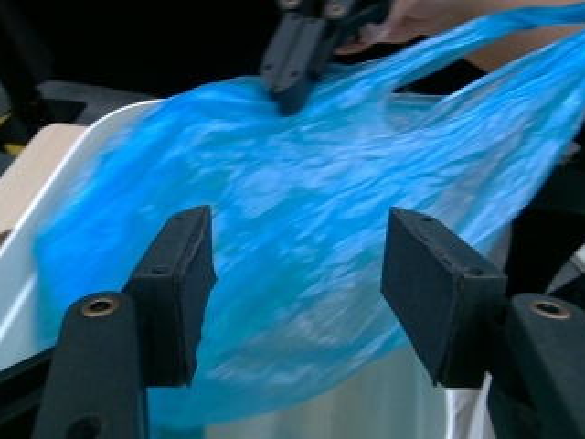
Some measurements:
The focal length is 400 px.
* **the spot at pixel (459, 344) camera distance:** 8 centimetres
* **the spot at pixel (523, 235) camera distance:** 53 centimetres
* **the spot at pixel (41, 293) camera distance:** 17 centimetres
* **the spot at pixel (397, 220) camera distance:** 10 centimetres
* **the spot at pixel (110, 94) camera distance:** 165 centimetres
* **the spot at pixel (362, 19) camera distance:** 19 centimetres
